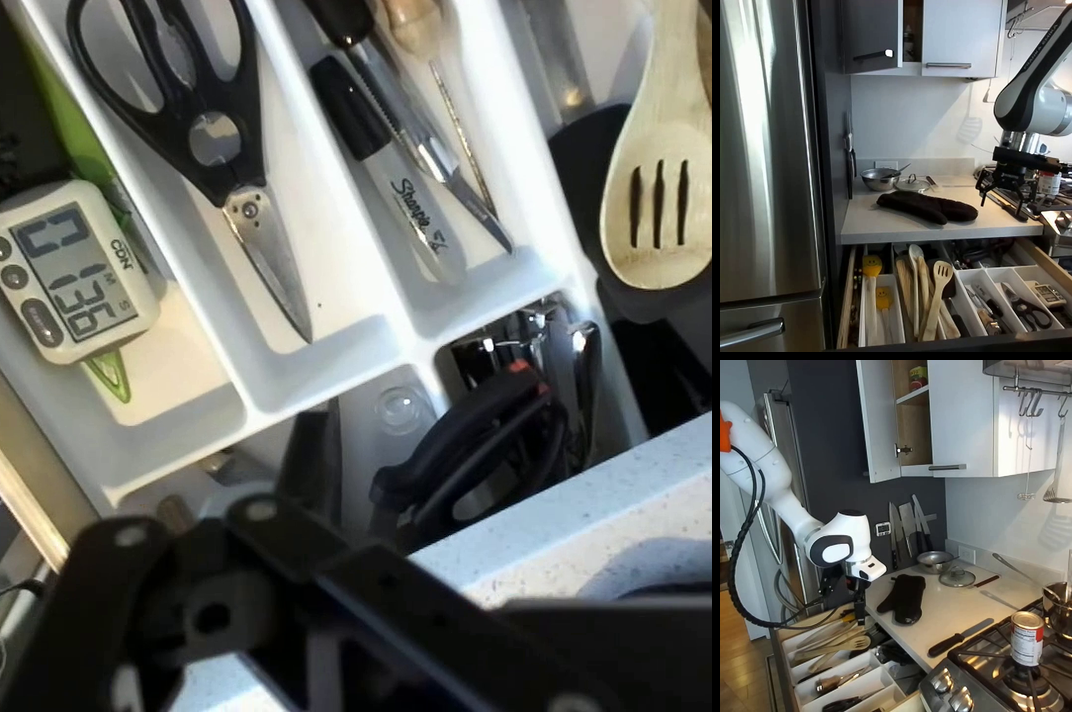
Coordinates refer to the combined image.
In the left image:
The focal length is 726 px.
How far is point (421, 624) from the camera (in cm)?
8.4
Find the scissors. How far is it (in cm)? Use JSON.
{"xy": [214, 138], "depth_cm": 36.1}
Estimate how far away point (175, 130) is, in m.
0.347
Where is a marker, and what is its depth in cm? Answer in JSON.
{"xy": [406, 189], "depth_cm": 38.3}
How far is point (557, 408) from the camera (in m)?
0.382
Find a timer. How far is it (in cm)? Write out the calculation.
Position in the image: (67, 271)
Edges: (23, 192), (108, 349)
Size in pixels = √((108 - 23)² + (349 - 192)²) = 179 px
Real size ≈ 8.4 cm
Depth = focal length · real size / size in pixels = 726 · 8.4 / 179 = 34.1 cm
